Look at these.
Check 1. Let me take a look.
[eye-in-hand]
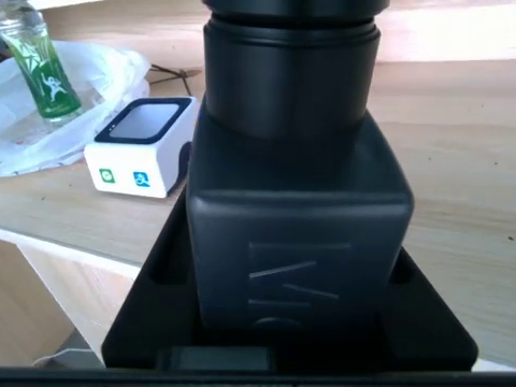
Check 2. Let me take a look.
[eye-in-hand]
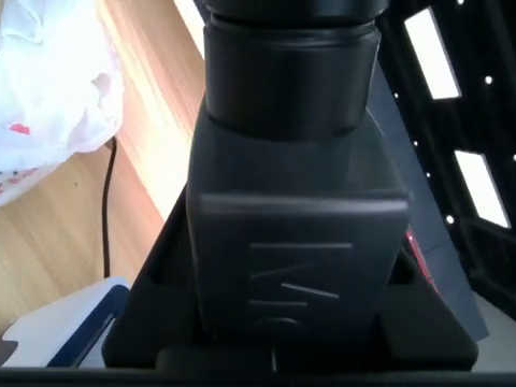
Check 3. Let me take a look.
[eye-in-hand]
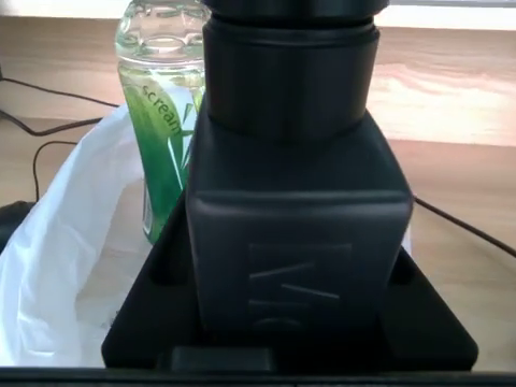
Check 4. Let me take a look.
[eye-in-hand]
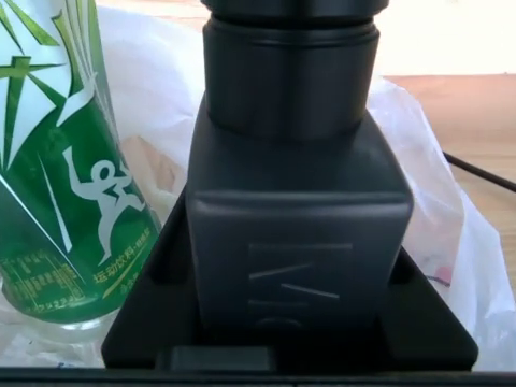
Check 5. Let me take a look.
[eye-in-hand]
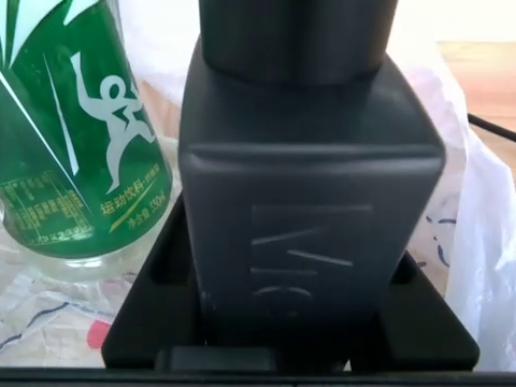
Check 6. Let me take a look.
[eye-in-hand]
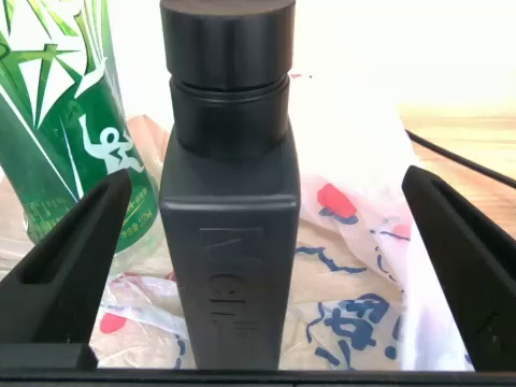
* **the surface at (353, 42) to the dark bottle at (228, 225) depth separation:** 29.4 centimetres
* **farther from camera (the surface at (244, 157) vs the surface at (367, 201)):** the surface at (367, 201)
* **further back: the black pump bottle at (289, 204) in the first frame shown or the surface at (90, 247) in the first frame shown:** the surface at (90, 247) in the first frame shown
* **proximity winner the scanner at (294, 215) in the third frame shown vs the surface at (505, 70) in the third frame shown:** the scanner at (294, 215) in the third frame shown
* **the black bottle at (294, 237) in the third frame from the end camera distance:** 5.8 centimetres
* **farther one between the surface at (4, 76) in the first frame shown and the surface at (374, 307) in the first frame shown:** the surface at (4, 76) in the first frame shown
